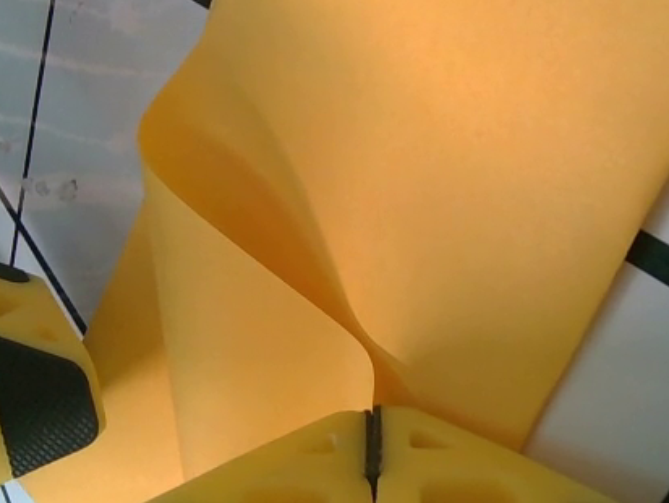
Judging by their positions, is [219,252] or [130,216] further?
[130,216]

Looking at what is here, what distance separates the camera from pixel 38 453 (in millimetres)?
122

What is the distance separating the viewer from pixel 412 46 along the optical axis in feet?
0.288

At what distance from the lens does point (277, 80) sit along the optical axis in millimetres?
110

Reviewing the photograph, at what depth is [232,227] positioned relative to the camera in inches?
4.79

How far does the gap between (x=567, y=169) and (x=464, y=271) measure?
2.0 centimetres

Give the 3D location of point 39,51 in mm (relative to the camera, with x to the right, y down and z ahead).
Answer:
(-92, -62, 198)

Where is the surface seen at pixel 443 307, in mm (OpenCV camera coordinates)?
(15, 8, 89)

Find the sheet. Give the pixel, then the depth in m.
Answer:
(491, 75), 0.079 m

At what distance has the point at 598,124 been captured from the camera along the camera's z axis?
0.231ft

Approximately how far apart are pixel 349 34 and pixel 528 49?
0.103 feet

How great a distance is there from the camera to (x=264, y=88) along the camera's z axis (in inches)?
4.45

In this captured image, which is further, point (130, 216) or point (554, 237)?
point (130, 216)

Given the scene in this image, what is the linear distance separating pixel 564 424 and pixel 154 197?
3.75 inches

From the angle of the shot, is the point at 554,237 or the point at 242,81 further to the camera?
the point at 242,81

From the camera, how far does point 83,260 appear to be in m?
0.182

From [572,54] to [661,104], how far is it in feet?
0.039

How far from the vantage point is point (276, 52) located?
110 mm
